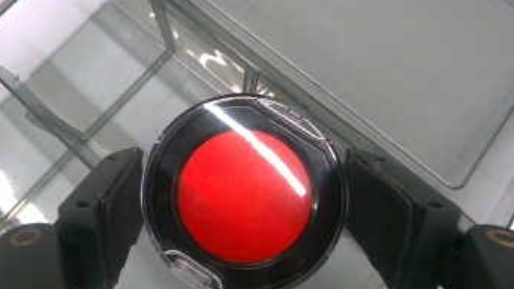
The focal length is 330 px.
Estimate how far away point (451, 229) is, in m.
0.068
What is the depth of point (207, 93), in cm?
15.5
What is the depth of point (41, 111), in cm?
15.7
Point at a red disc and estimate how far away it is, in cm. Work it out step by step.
Pixel: (245, 192)
Edges: (197, 149), (292, 243)
Span in the image = sqrt((292 - 197)^2 + (243 - 149)^2) = 134 px
True span ≈ 3.5 cm
Distance = focal length * true span / span in the image = 330 * 3.5 / 134 = 8.6 cm
